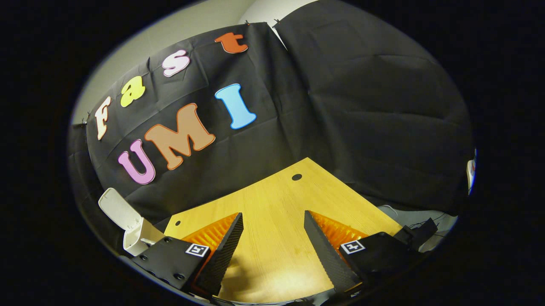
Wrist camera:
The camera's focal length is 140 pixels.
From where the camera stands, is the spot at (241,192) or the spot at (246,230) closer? spot at (246,230)
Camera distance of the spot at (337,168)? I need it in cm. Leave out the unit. 100.7
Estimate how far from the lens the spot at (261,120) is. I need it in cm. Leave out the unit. 77.4
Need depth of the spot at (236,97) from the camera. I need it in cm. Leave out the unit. 68.9
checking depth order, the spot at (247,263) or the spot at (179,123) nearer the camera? spot at (247,263)
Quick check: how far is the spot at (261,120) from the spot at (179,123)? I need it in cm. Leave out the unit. 47.3
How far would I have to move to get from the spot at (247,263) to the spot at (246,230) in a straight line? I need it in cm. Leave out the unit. 17.2
